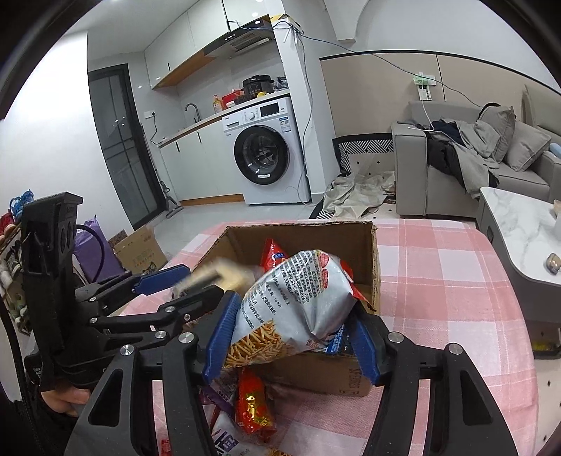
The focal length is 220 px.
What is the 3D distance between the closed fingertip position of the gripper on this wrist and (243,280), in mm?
46

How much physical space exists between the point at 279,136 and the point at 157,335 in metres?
1.78

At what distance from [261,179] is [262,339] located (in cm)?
193.9

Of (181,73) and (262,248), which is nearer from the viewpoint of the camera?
(262,248)

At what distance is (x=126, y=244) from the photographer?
4.211 ft

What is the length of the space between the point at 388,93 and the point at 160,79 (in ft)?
8.83

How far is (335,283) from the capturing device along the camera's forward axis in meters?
0.09

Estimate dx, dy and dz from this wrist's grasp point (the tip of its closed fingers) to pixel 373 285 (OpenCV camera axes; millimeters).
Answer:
(73, 2, 50)

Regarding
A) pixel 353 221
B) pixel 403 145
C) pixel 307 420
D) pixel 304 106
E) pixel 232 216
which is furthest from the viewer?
pixel 232 216

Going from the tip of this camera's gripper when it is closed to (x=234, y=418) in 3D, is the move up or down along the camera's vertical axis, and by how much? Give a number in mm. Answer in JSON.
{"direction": "down", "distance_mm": 138}

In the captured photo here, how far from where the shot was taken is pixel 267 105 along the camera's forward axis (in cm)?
150.1

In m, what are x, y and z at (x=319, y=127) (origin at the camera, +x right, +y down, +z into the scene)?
(0.244, -0.964, 1.605)

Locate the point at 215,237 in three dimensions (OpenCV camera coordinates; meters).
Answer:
(-0.217, -0.016, 0.595)

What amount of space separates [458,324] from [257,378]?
26.9 centimetres

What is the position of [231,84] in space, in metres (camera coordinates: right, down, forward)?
(-0.668, -1.800, 1.897)

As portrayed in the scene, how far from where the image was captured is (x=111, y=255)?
121.2 cm

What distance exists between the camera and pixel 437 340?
21.3 cm

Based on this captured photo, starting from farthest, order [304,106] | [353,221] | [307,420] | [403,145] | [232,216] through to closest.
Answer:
[232,216] > [304,106] > [403,145] > [353,221] > [307,420]

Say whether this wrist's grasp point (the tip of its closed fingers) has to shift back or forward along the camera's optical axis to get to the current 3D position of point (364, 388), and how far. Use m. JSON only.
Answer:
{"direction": "forward", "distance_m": 0.035}

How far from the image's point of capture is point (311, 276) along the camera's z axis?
9.5cm

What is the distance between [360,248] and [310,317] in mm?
205

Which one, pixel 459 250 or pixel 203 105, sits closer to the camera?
pixel 459 250

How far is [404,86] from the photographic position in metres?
1.33

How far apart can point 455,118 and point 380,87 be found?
0.73m

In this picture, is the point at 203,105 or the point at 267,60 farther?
the point at 203,105

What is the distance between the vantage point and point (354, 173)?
2036 millimetres

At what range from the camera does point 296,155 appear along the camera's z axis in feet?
5.56
